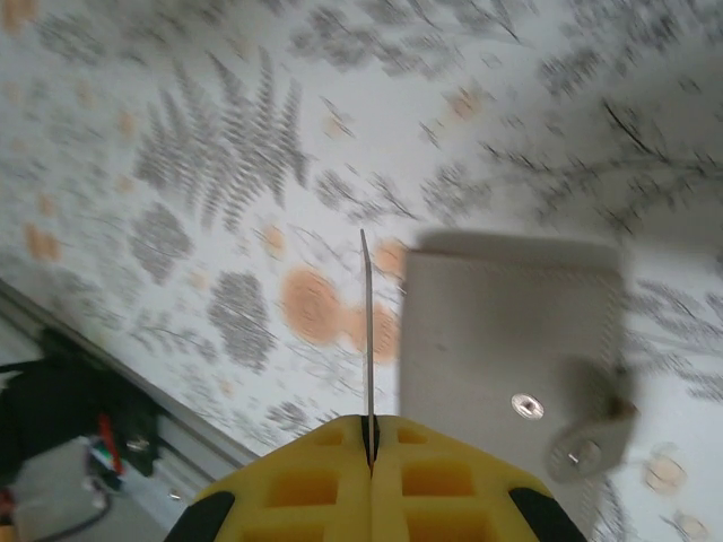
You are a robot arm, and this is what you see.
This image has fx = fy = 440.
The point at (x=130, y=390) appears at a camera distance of 35.5cm.
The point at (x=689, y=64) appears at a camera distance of 12.6cm.
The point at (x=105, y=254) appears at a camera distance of 34.9cm.
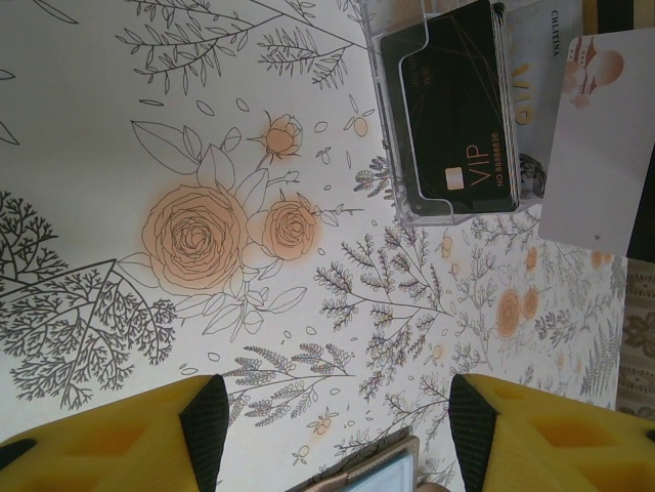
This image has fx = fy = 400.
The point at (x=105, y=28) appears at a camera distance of 12.4cm.
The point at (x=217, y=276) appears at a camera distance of 15.4cm.
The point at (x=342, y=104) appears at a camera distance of 18.9cm.
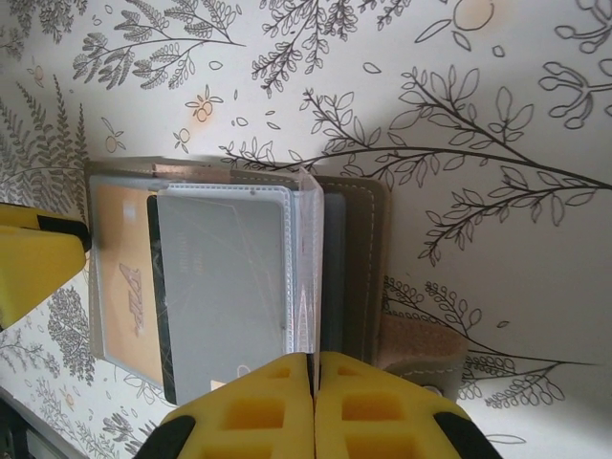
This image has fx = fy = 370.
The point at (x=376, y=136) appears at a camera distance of 10.8cm.
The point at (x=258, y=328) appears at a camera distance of 12.7cm.
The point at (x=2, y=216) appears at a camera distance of 17.1cm.
